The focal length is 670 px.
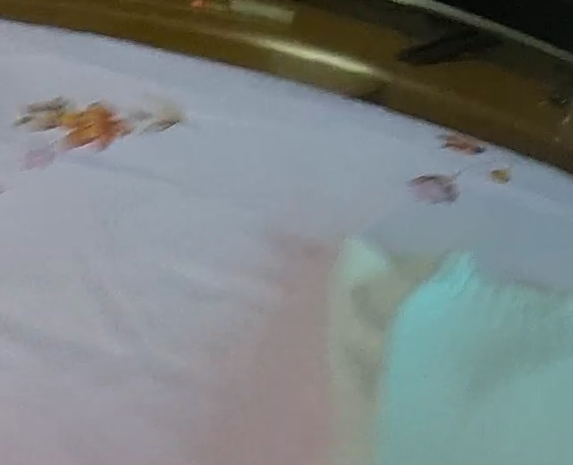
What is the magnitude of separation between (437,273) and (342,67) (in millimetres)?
503

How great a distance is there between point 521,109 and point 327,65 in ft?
0.814

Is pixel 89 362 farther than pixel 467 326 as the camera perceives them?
No

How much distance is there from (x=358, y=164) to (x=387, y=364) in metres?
0.174

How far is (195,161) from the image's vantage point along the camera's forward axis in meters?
0.391

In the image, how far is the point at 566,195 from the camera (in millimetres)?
464

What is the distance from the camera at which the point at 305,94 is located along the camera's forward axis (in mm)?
495

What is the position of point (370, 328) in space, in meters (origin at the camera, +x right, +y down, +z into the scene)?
(0.038, 0.044, 0.300)

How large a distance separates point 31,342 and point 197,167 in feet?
0.512

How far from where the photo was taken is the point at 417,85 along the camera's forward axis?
0.785 m

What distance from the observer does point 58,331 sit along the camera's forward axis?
10.62 inches

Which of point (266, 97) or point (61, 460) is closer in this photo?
point (61, 460)

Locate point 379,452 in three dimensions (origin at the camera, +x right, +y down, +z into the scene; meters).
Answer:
(0.035, 0.084, 0.243)

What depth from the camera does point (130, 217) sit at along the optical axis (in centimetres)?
33.8

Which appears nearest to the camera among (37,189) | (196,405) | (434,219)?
(196,405)

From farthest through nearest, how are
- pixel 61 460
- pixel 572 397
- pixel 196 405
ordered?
pixel 572 397 > pixel 196 405 > pixel 61 460

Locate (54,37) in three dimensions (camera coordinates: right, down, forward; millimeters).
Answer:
(-190, -163, 500)

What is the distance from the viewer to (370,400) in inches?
10.43

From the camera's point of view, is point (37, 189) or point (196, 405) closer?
point (196, 405)

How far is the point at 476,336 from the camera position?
0.310m

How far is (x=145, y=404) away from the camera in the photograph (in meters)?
0.247

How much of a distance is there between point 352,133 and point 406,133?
0.151ft

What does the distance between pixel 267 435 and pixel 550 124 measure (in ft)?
2.217
